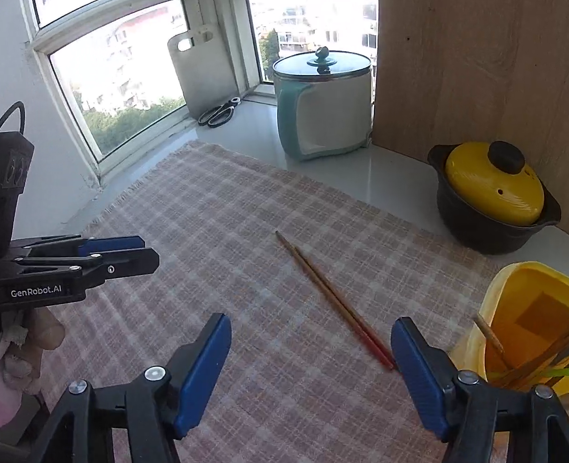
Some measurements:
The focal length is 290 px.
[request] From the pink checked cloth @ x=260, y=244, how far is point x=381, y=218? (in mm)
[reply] 166 mm
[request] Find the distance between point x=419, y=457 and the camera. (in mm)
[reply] 178 mm
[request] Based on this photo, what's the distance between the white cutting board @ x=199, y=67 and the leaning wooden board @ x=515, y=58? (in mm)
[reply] 660 mm
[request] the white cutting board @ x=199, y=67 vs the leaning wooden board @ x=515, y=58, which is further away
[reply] The white cutting board
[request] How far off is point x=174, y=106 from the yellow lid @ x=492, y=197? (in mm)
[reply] 733 mm
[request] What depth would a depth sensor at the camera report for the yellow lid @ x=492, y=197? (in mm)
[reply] 254 mm
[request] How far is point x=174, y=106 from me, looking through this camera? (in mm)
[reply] 673 mm
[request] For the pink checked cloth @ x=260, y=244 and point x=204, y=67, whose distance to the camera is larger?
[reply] Point x=204, y=67
